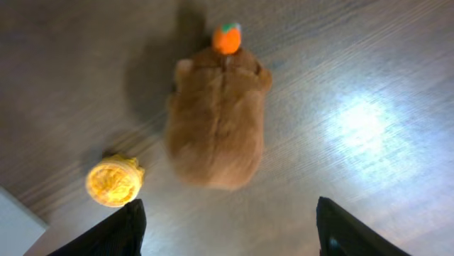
**Question:** Operator question: how far should I jog the arm left/right and up/down to center on the brown plush in centimeters?
**Answer:** 0.6 centimetres to the left, 2.3 centimetres up.

**Question:** From this vantage point, how far off is the brown plush in centimeters?
**Answer:** Roughly 15.1 centimetres.

